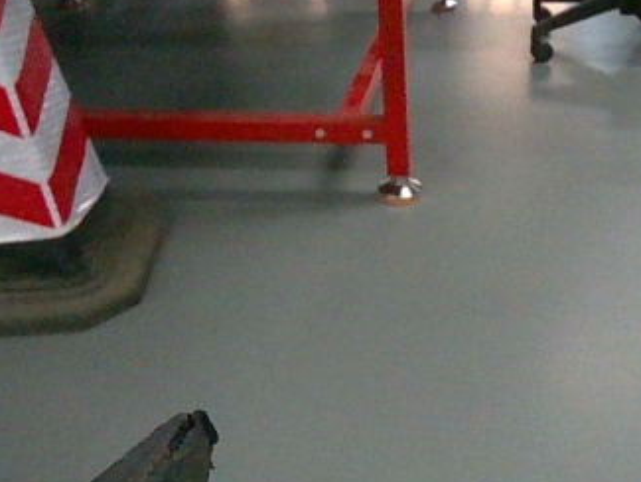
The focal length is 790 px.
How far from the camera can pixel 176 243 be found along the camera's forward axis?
1.34m

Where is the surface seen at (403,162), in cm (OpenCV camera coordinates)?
(14.5, -13.6, 138.5)

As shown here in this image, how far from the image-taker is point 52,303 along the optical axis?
1.17 m

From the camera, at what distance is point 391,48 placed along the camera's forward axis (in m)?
1.28

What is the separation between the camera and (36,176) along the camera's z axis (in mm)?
1138

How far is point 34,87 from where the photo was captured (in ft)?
3.76

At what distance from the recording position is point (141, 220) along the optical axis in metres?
1.36

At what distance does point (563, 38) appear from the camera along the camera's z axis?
2.23 meters

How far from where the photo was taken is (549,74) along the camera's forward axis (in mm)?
1970

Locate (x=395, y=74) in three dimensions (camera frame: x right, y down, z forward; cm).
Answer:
(12.3, -27.4, 130.7)

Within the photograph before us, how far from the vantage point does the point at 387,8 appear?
1.24m
